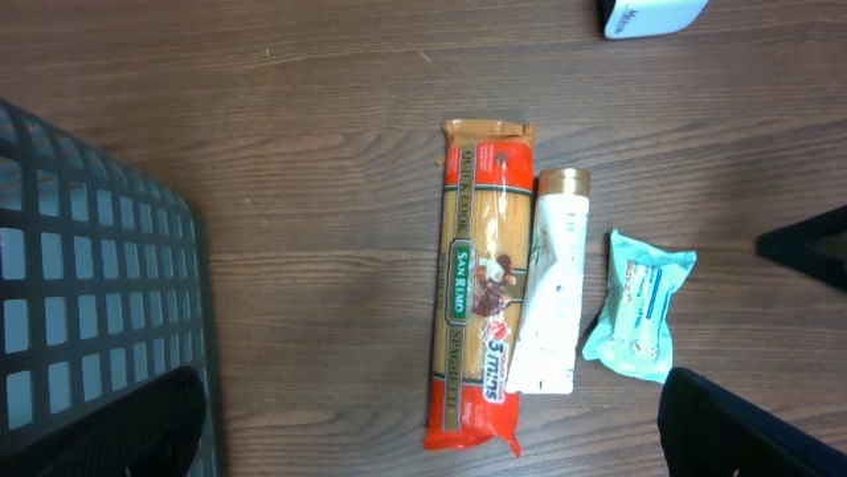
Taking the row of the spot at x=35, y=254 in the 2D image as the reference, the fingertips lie below it.
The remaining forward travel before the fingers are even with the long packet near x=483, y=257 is 28.3 centimetres.
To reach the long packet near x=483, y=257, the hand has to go right.
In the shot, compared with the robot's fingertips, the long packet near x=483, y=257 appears higher.
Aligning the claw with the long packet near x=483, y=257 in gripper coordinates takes 5.5 centimetres to the right and 11.9 centimetres down.
